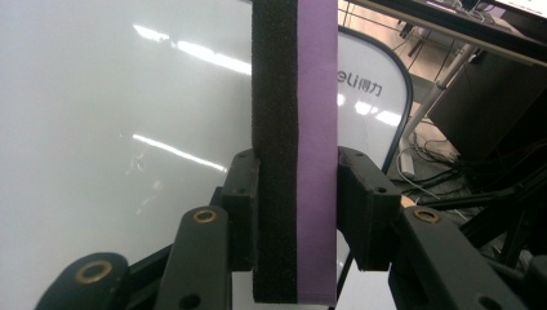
(1) Is pixel [149, 269] out past 1 inch from the camera?
Solution: yes
(2) Kindly provide the distance between pixel [333, 189] and pixel [306, 189]. I need it in inches.
Solution: approx. 0.4 inches
(3) i need the depth for pixel [306, 189]
I need it in inches.
Solution: approx. 3.6 inches
(4) camera to pixel [319, 38] distance pls
I need it in inches.
Solution: approx. 3.5 inches
(5) What's the depth to pixel [333, 189], in inches?
Solution: approx. 3.6 inches
(6) Please determine how far apart pixel [149, 269] and pixel [319, 38] are. I need it in inches.
Solution: approx. 3.1 inches
(7) Would you say pixel [377, 239] lies more than 6 inches from where the camera is?
Solution: no
(8) Next, the distance between pixel [377, 239] and pixel [302, 163]. I need it in inches.
Solution: approx. 1.3 inches
